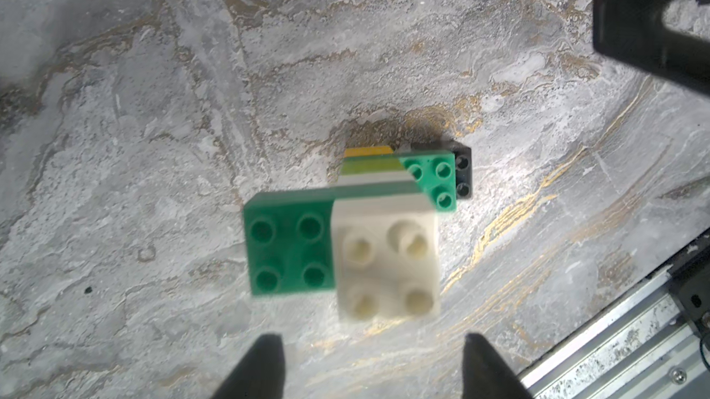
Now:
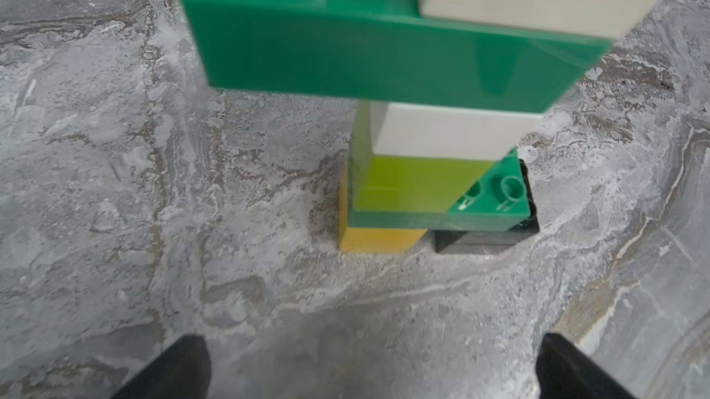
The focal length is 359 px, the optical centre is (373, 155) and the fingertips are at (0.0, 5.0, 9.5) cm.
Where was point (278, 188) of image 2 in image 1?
[303, 155]
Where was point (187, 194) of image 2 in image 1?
[246, 167]
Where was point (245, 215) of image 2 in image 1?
[286, 176]
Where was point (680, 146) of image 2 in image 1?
[644, 76]
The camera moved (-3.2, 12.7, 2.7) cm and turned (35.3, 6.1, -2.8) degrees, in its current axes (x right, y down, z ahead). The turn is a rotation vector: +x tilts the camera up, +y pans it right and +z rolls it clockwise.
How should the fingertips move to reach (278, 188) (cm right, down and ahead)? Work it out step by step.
Match in image 1: (303, 155)
Lens distortion: small
With the camera's turn undone = (303, 155) rotated by (-35.3, -6.1, 2.8) degrees = (234, 408)
Parallax in y = 408 - 188 = 220 px
Pixels from centre = 408 - 155 = 253 px
Depth = (focal length * move down - pixels from centre * move ahead) / parallax = (359 * 12.7 - 253 * 2.7) / 220 = (4559.3 - 683.1) / 220 = 3876.2 / 220 = 17.6 cm
Right of the camera = (x - centre x) * depth / focal length = (278 - 373) * 17.6 / 359 = -4.7 cm
Down from the camera = (y - centre y) * depth / focal length = (188 - 155) * 17.6 / 359 = 1.6 cm
Offset = (right, down, depth) - fingertips = (-4.7, 1.6, 17.6) - (0.0, 5.0, 9.5) = (-4.7, -3.4, 8.1) cm
Between the fingers? no
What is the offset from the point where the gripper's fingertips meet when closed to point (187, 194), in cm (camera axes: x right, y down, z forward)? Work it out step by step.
Match in image 1: (246, 167)
Lens distortion: small
With the camera's turn undone = (246, 167) rotated by (-35.3, -6.1, 2.8) degrees = (153, 426)
Parallax in y = 426 - 194 = 232 px
Pixels from centre = 426 - 155 = 271 px
Depth = (focal length * move down - pixels from centre * move ahead) / parallax = (359 * 12.7 - 271 * 2.7) / 232 = (4559.3 - 731.7) / 232 = 3827.6 / 232 = 16.5 cm
Right of the camera = (x - centre x) * depth / focal length = (187 - 373) * 16.5 / 359 = -8.5 cm
Down from the camera = (y - centre y) * depth / focal length = (194 - 155) * 16.5 / 359 = 1.8 cm
Offset = (right, down, depth) - fingertips = (-8.5, 1.8, 16.5) - (0.0, 5.0, 9.5) = (-8.5, -3.2, 7.0) cm
Between the fingers? no
